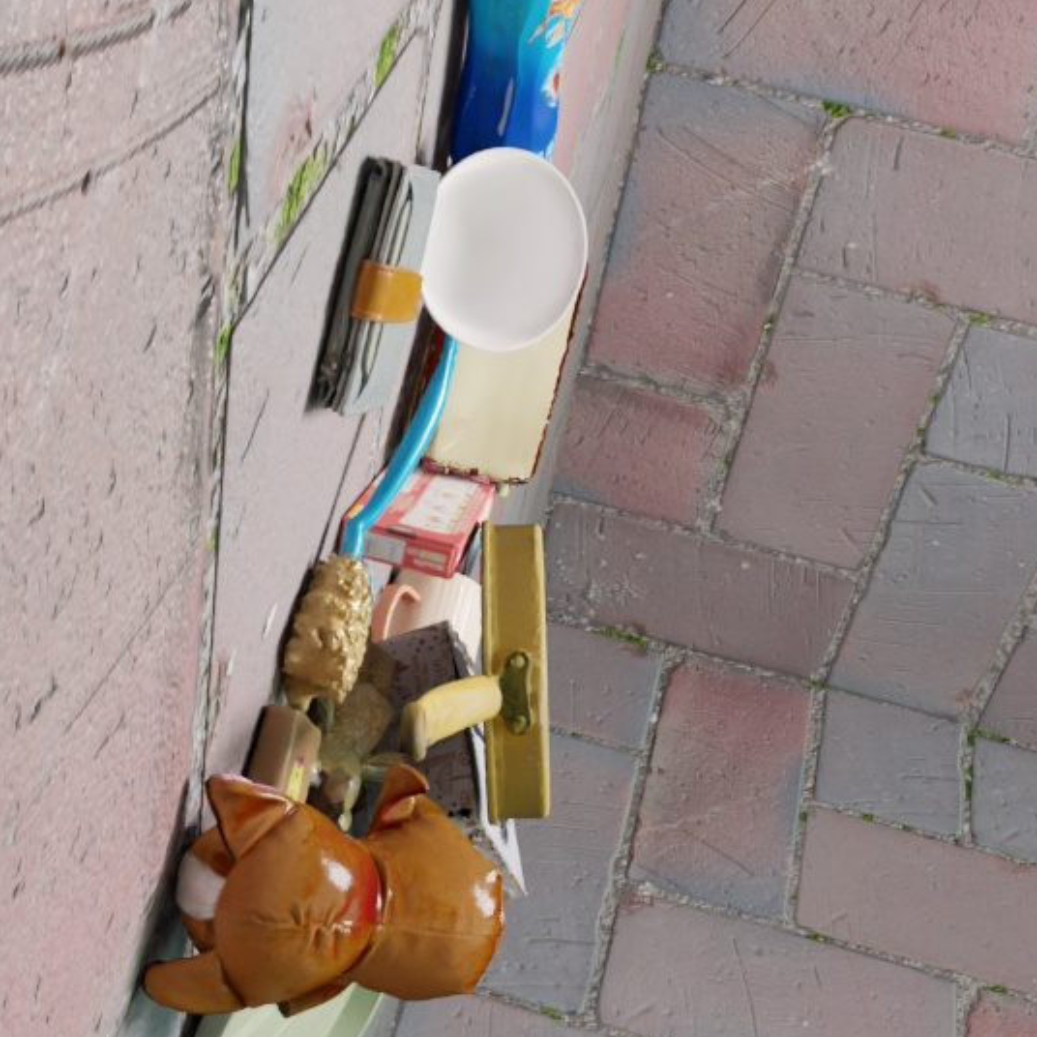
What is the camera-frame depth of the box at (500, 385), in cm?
121.3
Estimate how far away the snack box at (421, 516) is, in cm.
115.4
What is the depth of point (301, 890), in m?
0.85
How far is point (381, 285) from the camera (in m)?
0.90
